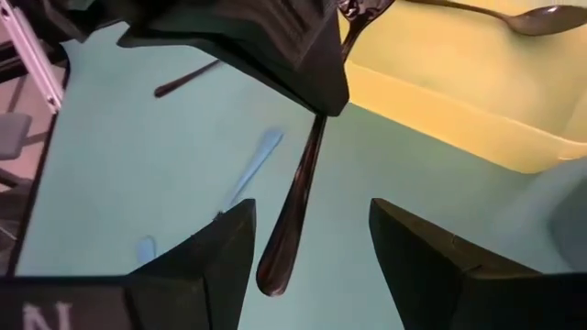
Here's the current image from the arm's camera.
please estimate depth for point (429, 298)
7.3 cm.

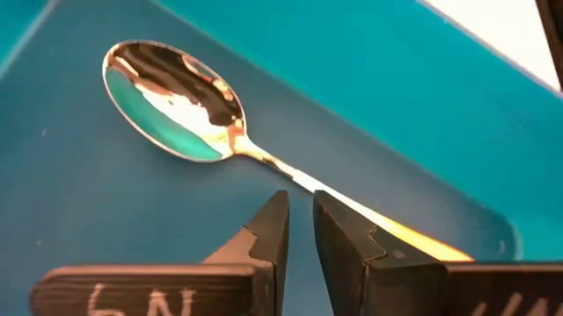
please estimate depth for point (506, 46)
14.6 cm.

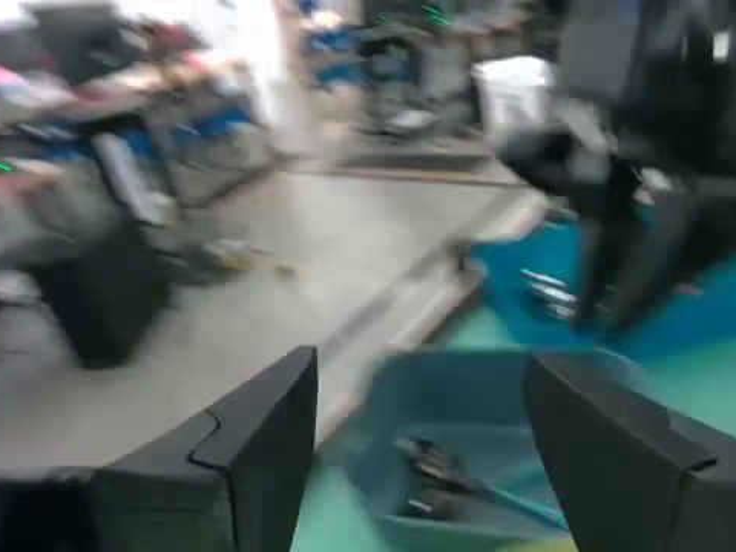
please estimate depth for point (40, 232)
245.6 cm.

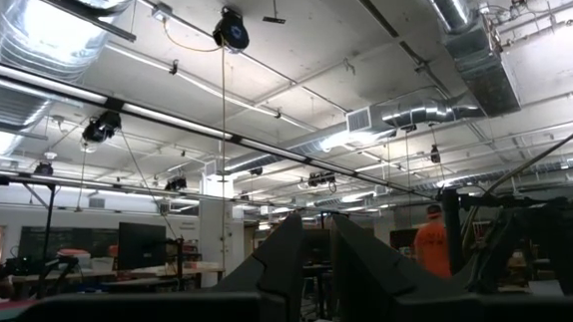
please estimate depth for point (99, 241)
485.4 cm.

